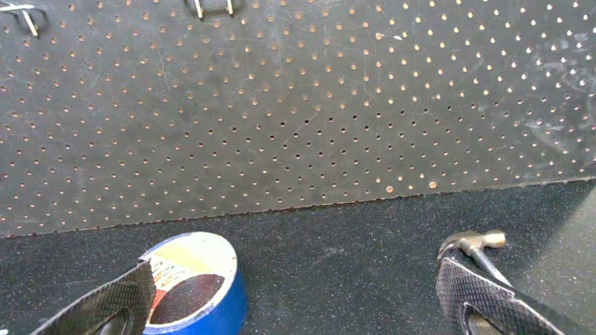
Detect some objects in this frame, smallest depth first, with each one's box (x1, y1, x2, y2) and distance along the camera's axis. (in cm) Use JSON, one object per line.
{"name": "metal claw hammer", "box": [438, 230, 511, 287], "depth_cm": 27.3}
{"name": "black pegboard", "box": [0, 0, 596, 235], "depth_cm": 31.3}

